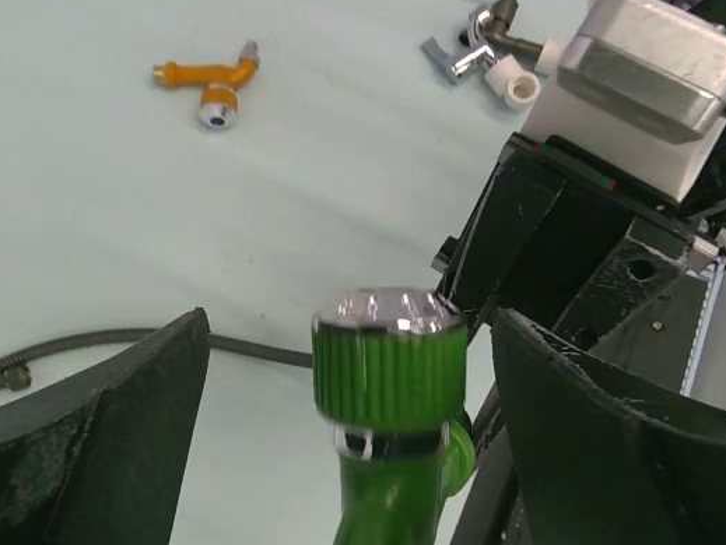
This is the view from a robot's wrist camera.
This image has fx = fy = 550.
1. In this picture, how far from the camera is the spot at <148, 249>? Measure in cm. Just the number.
54.5
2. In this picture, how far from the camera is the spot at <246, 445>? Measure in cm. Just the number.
50.6
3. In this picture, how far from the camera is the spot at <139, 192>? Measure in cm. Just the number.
55.9
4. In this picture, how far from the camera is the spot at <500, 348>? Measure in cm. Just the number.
15.2
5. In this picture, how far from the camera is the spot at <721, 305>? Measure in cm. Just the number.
57.4
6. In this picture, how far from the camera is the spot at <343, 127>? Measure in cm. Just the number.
59.4
